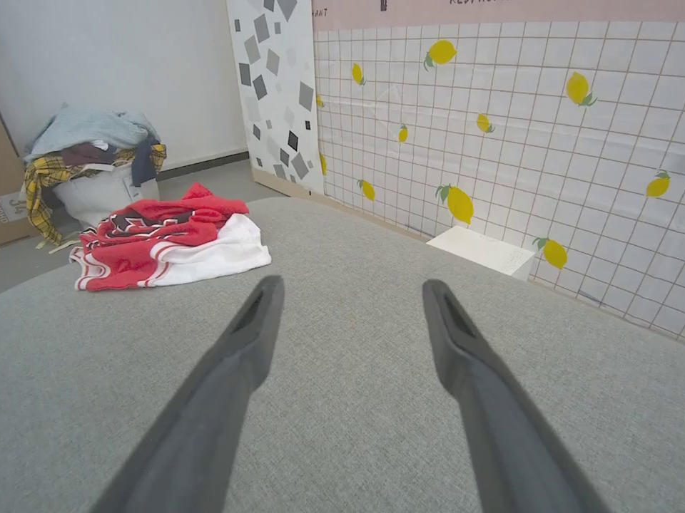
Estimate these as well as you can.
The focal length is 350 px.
[request] The spot at (13, 21) is how far from the camera? [cm] Digits only.
[reply] 120.3
[request] The spot at (555, 211) is how far from the camera? [cm] Digits only.
[reply] 77.0
[request] The spot at (43, 56) is how far from the camera? [cm] Digits only.
[reply] 130.2
